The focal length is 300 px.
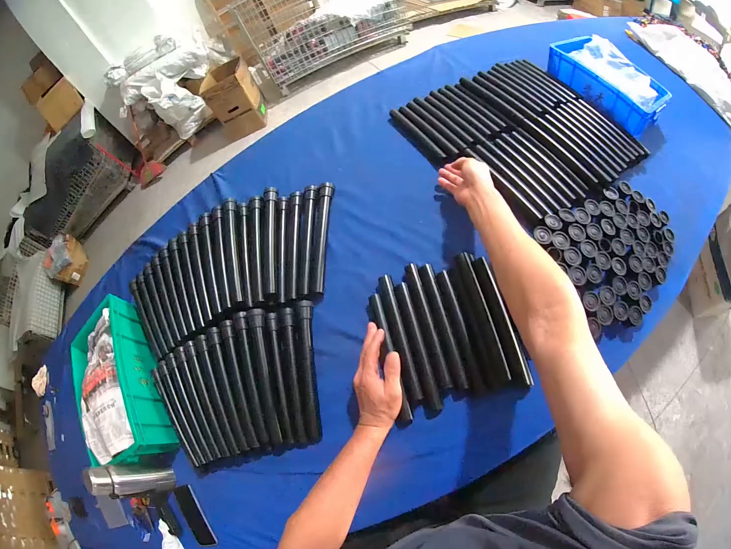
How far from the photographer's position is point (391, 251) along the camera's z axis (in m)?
0.557

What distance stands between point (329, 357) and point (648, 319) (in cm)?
58.7

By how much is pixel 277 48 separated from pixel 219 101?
51.8 centimetres

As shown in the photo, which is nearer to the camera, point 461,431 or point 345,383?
point 461,431

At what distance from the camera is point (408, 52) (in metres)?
1.835

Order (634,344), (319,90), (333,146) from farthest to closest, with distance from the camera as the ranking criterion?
(319,90)
(333,146)
(634,344)

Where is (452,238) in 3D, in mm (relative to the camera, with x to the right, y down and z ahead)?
(158, -65, 533)

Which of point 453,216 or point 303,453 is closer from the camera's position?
point 303,453

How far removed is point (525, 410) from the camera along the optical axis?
39.2 centimetres

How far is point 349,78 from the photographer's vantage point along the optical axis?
6.085 feet

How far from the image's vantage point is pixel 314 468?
0.431m

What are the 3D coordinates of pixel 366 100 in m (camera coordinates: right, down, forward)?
(0.000, -0.472, 0.726)

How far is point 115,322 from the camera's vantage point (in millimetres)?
504

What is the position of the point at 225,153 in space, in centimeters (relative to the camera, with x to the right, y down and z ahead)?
(-98.8, -84.6, 185.0)

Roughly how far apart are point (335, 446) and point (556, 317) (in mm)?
392

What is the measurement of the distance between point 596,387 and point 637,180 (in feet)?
1.919

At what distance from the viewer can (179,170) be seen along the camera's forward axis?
1864mm

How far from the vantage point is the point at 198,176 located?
1.752m

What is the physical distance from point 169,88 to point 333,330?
2.121 m

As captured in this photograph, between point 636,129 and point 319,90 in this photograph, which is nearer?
point 636,129

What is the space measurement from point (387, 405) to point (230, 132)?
2.130 meters

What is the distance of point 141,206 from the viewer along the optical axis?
62.63 inches

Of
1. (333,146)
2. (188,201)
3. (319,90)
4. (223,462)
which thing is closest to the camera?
(223,462)
